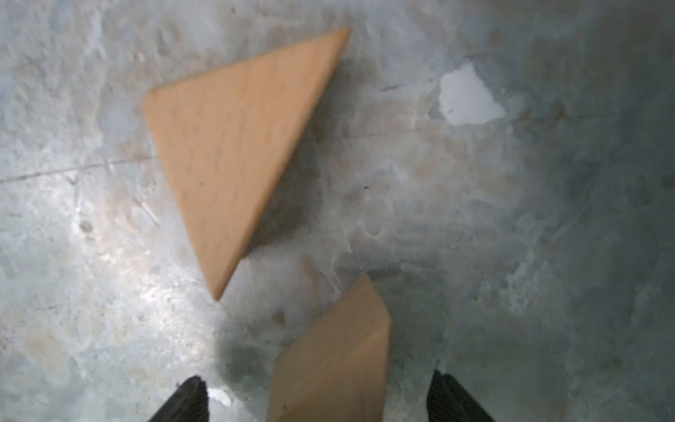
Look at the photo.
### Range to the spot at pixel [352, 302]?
9.2 cm

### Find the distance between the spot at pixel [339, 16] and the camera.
8.9 cm

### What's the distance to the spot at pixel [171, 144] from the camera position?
6.4 cm

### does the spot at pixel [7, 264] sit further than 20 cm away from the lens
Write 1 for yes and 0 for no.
0

